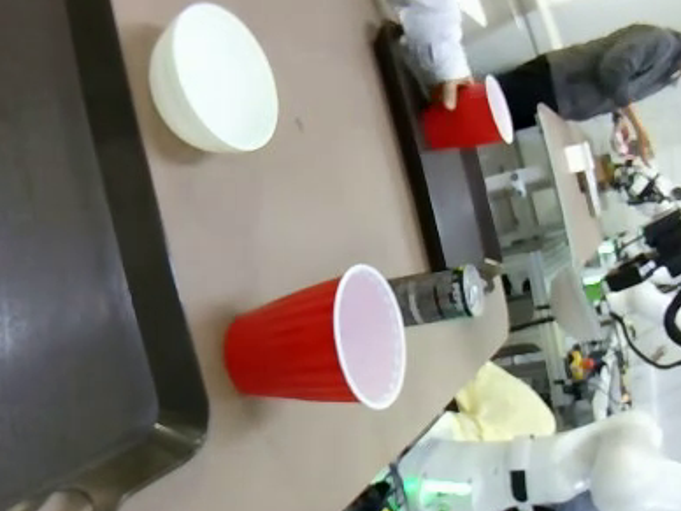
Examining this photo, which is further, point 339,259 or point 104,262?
point 339,259

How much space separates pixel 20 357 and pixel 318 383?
0.614ft

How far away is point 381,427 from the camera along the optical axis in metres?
0.633

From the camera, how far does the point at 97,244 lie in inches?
14.23

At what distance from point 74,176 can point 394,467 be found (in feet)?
2.429

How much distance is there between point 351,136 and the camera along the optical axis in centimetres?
70.9

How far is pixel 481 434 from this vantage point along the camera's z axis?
1674 mm

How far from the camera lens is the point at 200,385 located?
0.378m

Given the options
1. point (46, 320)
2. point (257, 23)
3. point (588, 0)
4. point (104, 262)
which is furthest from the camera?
point (588, 0)

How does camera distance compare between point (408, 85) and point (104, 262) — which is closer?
point (104, 262)

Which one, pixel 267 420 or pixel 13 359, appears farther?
pixel 267 420

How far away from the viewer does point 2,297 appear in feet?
0.969

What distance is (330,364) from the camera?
1.276 feet

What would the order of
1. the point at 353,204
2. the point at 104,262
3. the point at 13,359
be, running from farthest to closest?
the point at 353,204 > the point at 104,262 > the point at 13,359

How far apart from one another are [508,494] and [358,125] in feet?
2.025

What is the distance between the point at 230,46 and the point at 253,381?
244mm

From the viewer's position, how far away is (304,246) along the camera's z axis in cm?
56.9

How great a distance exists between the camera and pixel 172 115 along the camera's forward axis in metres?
0.410

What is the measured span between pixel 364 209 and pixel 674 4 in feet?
14.474

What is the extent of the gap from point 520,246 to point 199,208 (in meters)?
2.517

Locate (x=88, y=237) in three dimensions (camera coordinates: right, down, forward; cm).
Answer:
(-14.8, -1.2, 35.6)

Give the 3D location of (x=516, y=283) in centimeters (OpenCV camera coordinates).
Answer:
(77.3, 11.5, 271.6)

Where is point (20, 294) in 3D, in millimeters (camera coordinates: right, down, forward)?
(-168, 18, 306)
